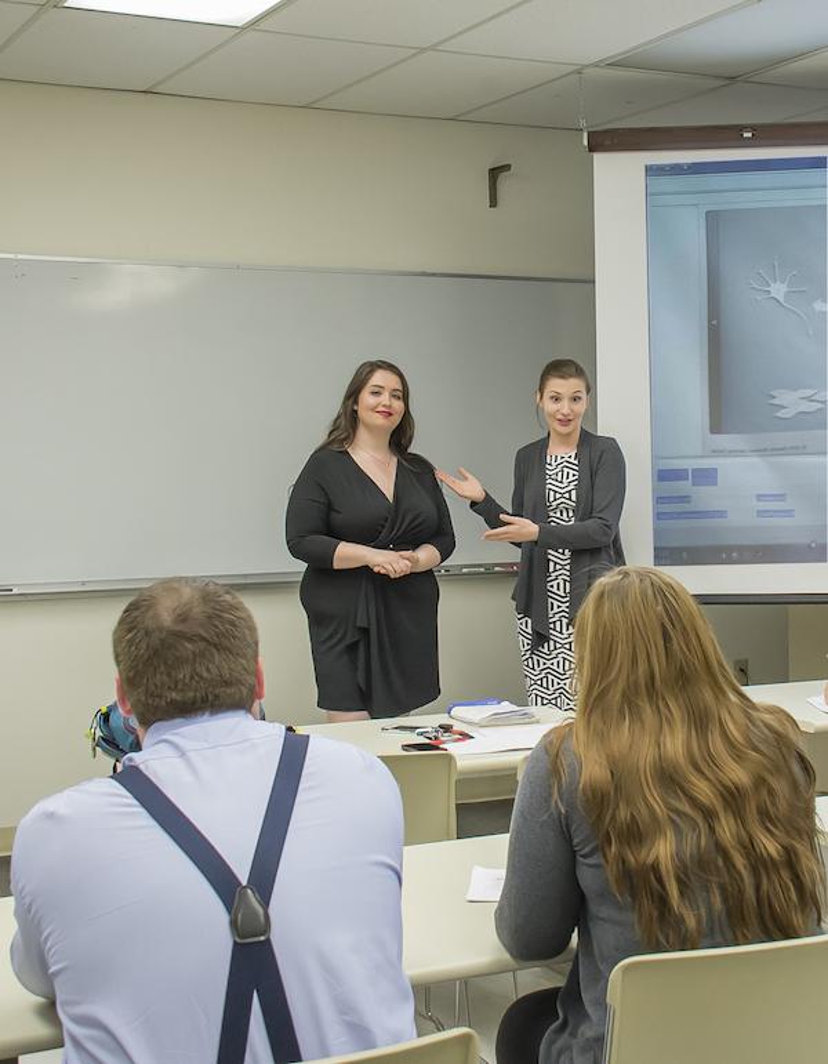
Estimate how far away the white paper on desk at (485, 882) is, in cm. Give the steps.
Endpoints: (468, 884), (503, 884)
Actual size ≈ 6.2 cm
Apparent size = 503 − 468 = 35 px
Focal length ≈ 1300 px
Distance = focal length × actual size / apparent size = 1300 × 6.2 / 35 = 230.3 cm
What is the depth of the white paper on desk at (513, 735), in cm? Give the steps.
Endpoints: (450, 746), (552, 727)
Actual size ≈ 27.3 cm
Apparent size = √((552 − 450)² + (746 − 727)²) = 104 px
Distance = focal length × actual size / apparent size = 1300 × 27.3 / 104 = 341.2 cm
